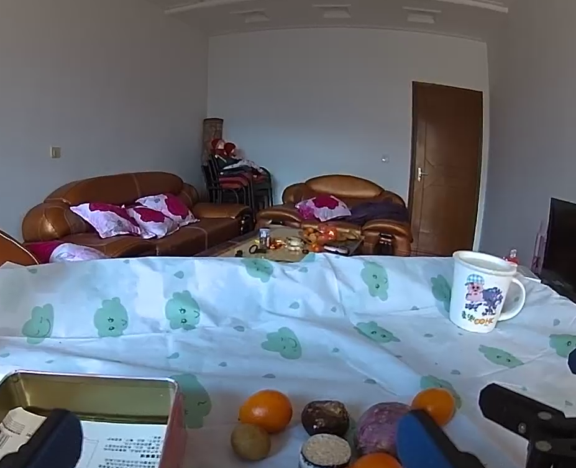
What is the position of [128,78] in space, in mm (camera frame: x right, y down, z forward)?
(-1496, -1605, 3316)

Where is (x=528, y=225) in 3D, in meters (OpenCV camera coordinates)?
(2.161, -0.173, 2.929)

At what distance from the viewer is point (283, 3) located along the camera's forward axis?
143.93 inches

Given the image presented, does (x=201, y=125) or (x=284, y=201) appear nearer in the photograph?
(x=284, y=201)

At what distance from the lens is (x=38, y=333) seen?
379 mm

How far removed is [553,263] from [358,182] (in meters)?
2.555

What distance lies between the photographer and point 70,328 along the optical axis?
0.395m

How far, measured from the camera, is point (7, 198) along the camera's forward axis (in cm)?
214.9

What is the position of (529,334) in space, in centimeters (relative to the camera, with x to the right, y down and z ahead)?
(34.8, 12.1, 44.7)

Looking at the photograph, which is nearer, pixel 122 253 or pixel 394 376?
pixel 394 376

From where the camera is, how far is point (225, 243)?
314.5 cm

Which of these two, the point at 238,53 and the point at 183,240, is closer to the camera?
the point at 183,240

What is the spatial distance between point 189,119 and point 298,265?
4330mm

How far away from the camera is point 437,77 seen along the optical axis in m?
4.061

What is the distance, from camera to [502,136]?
3.567m

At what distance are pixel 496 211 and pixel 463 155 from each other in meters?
0.783

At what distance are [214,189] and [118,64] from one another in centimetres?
183.1

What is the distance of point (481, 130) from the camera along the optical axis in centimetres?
402.8

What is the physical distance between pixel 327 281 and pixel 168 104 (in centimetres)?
403.9

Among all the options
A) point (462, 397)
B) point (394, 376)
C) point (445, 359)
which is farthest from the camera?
point (445, 359)

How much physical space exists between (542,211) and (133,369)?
330.4cm

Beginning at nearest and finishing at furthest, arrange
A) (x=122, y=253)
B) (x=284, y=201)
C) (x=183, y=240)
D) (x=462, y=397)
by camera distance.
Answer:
(x=462, y=397)
(x=122, y=253)
(x=183, y=240)
(x=284, y=201)

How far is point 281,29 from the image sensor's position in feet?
14.492
